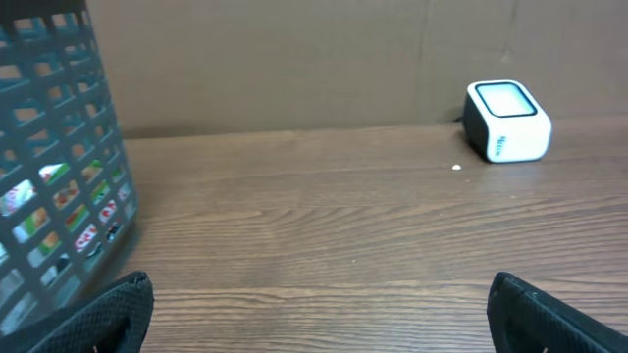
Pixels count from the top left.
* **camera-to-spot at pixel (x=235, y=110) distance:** 62.9 cm
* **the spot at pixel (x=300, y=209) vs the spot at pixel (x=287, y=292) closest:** the spot at pixel (x=287, y=292)
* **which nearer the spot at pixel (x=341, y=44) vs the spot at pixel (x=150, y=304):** the spot at pixel (x=150, y=304)
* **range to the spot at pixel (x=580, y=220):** 36.0 cm
